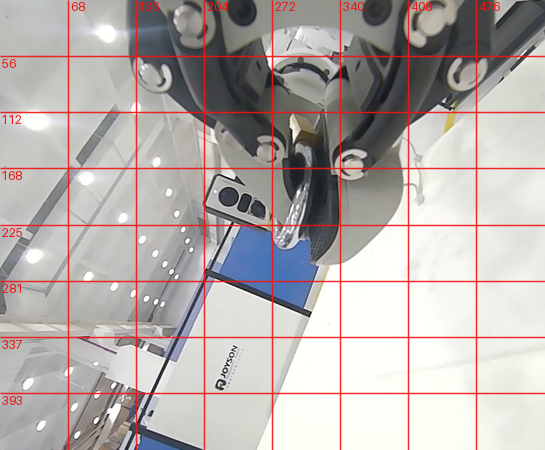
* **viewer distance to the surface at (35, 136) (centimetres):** 696
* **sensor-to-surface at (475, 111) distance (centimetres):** 37
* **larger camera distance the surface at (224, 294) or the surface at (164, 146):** surface at (164, 146)
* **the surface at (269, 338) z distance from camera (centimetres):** 293
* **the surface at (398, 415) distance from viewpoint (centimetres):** 24
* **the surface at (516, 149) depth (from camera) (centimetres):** 25
